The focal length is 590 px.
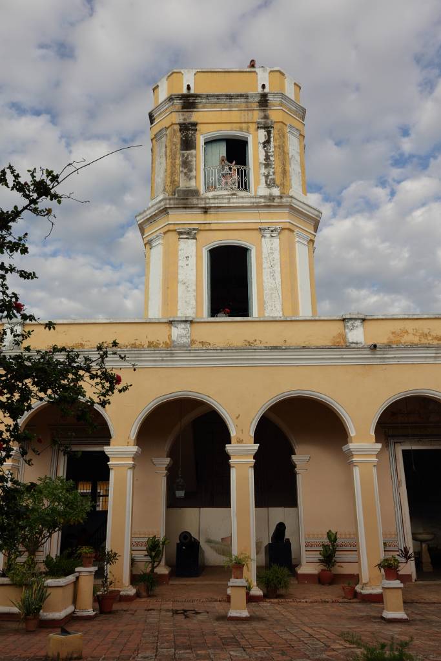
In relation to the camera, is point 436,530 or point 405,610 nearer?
point 405,610

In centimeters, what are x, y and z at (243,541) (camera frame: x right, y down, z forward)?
(43, 390, 1080)

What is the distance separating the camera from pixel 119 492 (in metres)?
11.2

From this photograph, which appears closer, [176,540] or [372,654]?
[372,654]

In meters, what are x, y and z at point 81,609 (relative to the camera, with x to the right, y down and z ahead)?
(-2.13, 4.25, 8.92)

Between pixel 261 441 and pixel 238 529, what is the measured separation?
5285 millimetres

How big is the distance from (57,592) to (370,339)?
24.6 ft

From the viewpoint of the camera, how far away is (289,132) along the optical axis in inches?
647

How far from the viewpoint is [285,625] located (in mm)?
8422

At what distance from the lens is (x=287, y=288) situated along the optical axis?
14.6 m

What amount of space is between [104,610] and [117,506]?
2.07m

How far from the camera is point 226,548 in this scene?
1491 centimetres

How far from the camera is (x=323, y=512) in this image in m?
12.9

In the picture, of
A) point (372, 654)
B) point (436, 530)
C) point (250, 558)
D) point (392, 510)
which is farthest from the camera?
point (436, 530)

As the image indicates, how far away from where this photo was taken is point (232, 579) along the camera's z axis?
29.9ft

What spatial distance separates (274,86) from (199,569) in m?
12.9

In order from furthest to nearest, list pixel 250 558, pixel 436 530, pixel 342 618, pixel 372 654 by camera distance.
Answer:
pixel 436 530 → pixel 250 558 → pixel 342 618 → pixel 372 654

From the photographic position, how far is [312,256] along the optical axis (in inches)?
622

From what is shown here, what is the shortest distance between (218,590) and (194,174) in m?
10.2

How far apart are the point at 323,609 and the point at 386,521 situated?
11.6 feet

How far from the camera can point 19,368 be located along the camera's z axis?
545cm

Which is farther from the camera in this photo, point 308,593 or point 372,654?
point 308,593

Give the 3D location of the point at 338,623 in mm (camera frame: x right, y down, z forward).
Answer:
(1715, 4259, 8492)
